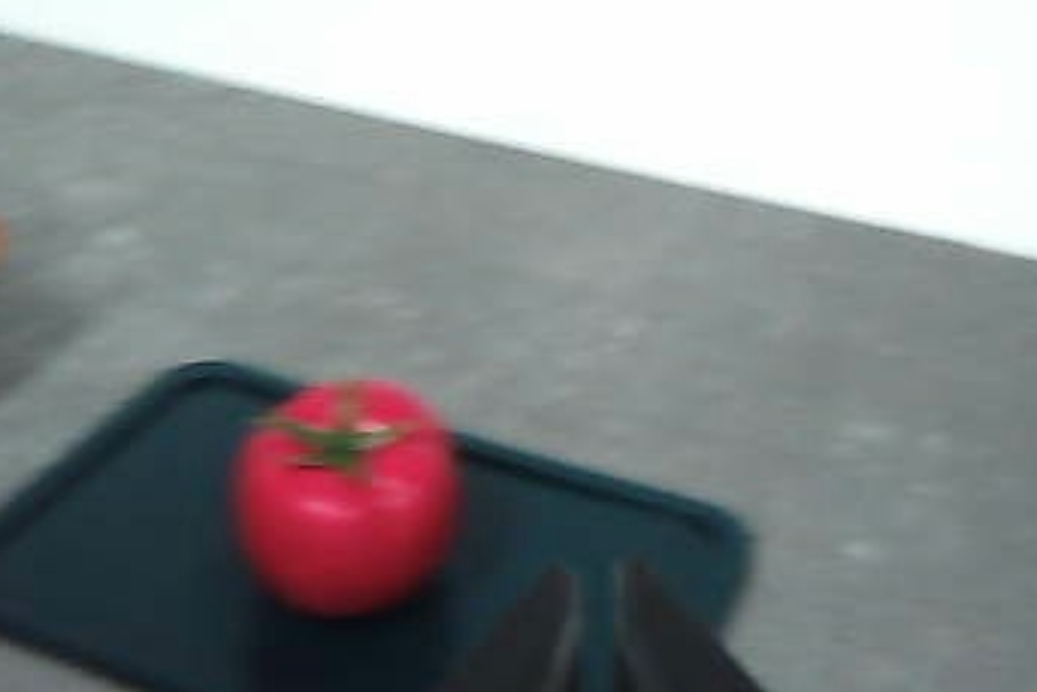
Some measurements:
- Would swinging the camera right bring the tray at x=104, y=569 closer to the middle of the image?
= no
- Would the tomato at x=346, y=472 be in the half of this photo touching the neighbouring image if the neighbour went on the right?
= no
